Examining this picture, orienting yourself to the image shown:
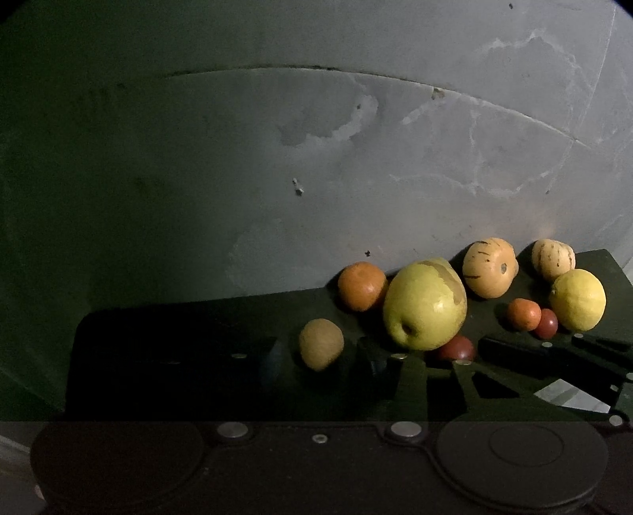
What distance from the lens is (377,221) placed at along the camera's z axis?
16.7 centimetres

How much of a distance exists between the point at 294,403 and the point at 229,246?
91 mm

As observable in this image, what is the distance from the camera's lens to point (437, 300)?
14.4cm

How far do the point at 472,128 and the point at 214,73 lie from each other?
126 mm

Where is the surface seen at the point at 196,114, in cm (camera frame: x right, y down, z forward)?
(-4.9, -6.3, 9.5)

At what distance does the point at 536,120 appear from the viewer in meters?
0.127

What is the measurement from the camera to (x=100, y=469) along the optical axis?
0.123 ft

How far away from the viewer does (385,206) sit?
0.159 metres

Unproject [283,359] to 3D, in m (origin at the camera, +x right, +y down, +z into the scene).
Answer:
(-0.022, 0.046, 0.164)

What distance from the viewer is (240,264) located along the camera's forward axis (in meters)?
0.166

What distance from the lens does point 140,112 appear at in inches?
3.37

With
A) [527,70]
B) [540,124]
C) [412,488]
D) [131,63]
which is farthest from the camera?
[540,124]

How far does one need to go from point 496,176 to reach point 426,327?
0.108 m

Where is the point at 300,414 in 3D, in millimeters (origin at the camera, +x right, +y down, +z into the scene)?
(-11, 72, 145)

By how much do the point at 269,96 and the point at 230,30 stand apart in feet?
0.106

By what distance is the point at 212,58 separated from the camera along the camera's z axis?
8.0cm

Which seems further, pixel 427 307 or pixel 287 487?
pixel 427 307

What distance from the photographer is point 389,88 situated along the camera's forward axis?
0.346ft

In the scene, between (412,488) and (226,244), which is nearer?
(412,488)

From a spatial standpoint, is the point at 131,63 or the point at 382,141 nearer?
the point at 131,63

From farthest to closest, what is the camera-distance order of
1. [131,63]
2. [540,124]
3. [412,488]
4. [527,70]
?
[540,124] → [527,70] → [131,63] → [412,488]

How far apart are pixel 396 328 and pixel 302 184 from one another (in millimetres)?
89

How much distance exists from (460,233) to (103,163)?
0.217 metres
